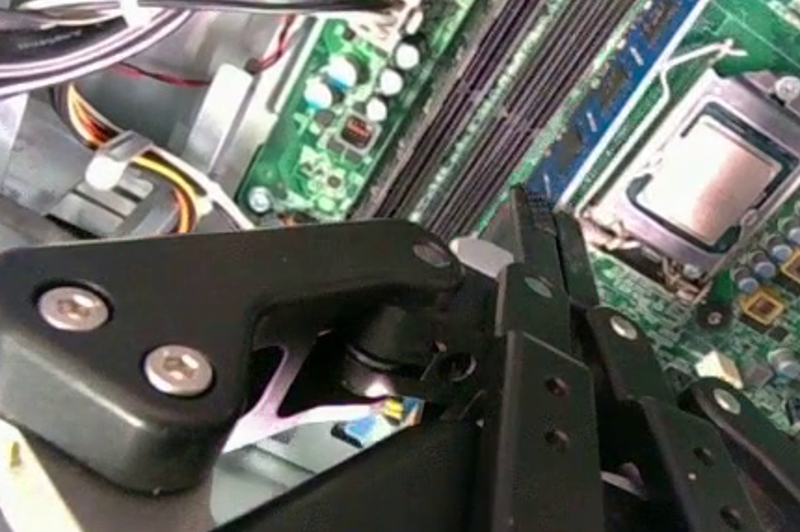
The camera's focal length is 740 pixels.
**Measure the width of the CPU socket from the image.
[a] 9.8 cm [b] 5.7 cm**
b

